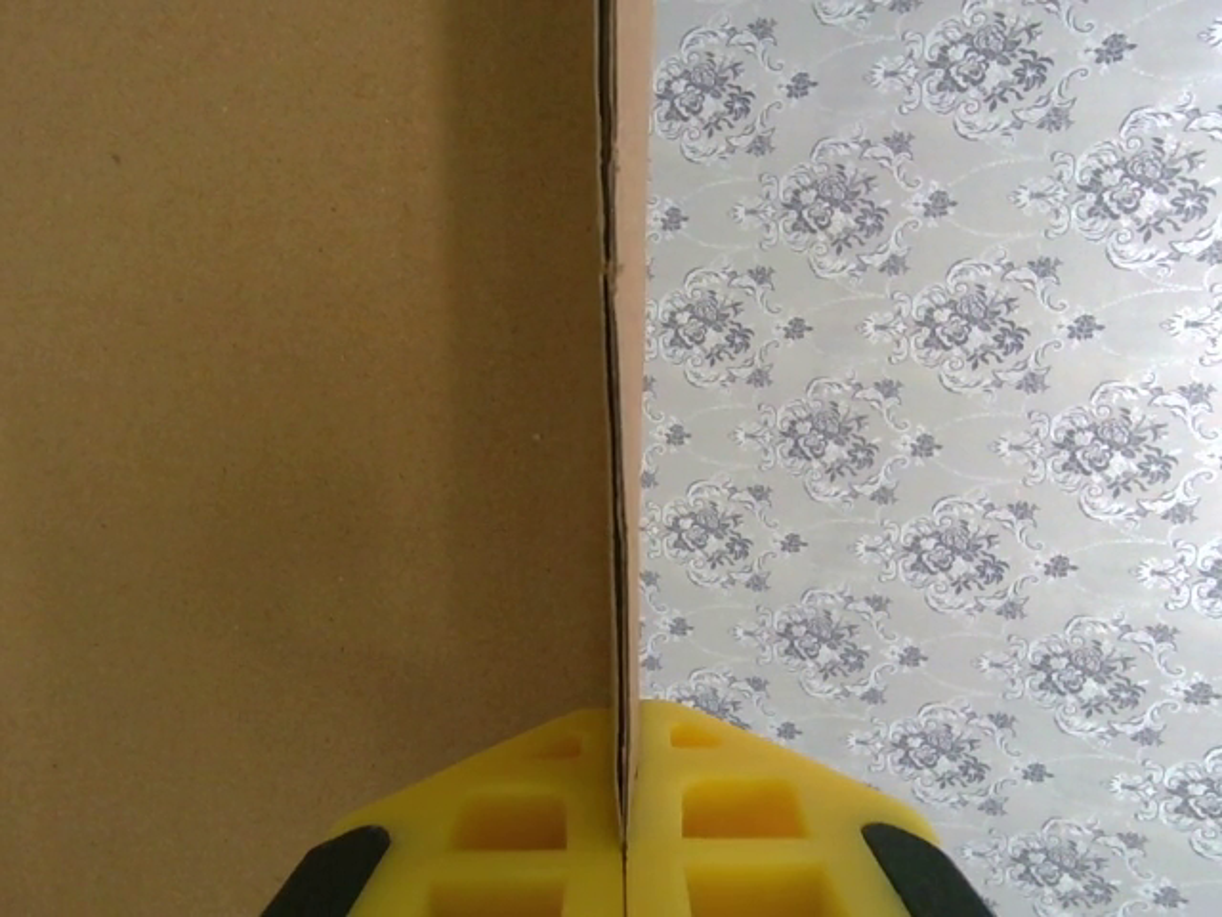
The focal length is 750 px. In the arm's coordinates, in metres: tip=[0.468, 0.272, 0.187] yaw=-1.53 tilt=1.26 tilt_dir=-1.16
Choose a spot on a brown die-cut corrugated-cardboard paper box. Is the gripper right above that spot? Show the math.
Brown die-cut corrugated-cardboard paper box: at (319, 507)
Going straight down, the gripper lands at: (64, 660)
Offset right in the picture ≈ 0.012 m
Offset up in the picture ≈ 0.026 m
Picture right, in the arm's axes = (cos(yaw), sin(yaw)) = (cos(-1.53), sin(-1.53)) = (0.041, -0.999)
Picture up, in the arm's axes = (-sin(yaw), cos(yaw)) = (0.999, 0.041)
Move = offset right × picture right + offset up × picture up = 0.012 × (0.041, -0.999) + 0.026 × (0.999, 0.041) = (0.026, -0.011) m
Goal = tip + move = (0.468, 0.272) + (0.026, -0.011) = (0.494, 0.261) m
Distance to move = √(0.026² + (-0.011)²) = 0.028 m
Lined up (within 0.02 m)? 0.028 ≥ 0.02, so no
